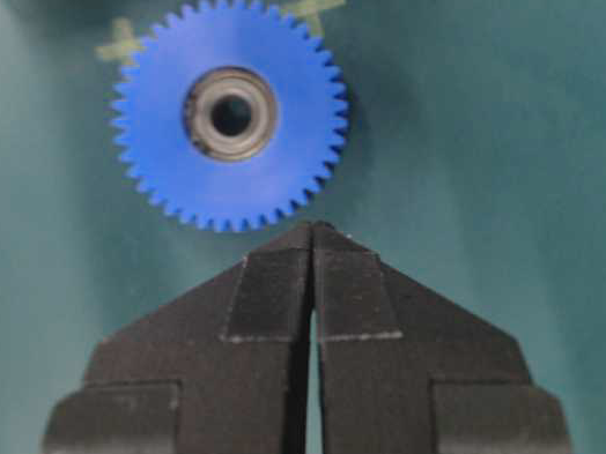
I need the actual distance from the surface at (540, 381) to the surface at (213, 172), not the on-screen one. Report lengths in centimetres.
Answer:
20.0 cm
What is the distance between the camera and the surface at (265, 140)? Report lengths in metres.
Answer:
0.272 m
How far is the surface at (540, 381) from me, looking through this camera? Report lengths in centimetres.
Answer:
8.0 cm
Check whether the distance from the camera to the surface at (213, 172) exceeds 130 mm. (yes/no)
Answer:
Yes
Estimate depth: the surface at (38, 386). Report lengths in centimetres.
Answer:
29.1 cm
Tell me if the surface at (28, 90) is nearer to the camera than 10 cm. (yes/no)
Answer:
No
